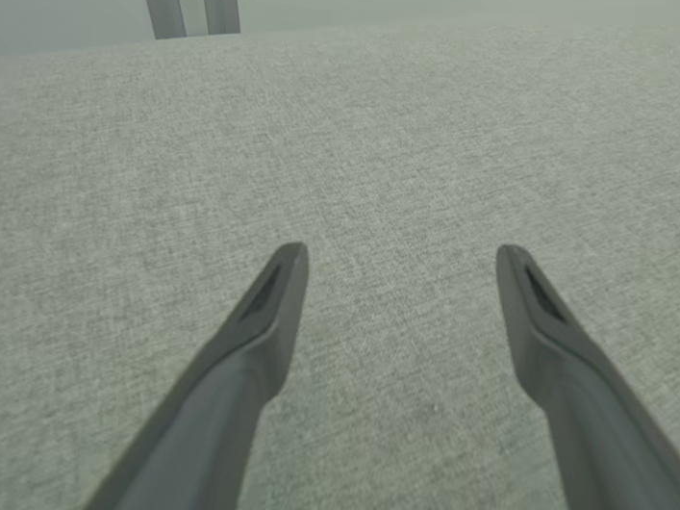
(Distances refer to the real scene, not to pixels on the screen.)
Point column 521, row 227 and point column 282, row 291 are 10.1 centimeters apart.
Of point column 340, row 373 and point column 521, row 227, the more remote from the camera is point column 521, row 227.
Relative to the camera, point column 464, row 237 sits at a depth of 15.1 centimeters.
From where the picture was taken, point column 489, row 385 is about 11.6 centimeters away.
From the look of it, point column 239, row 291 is 13.4 centimeters from the camera.
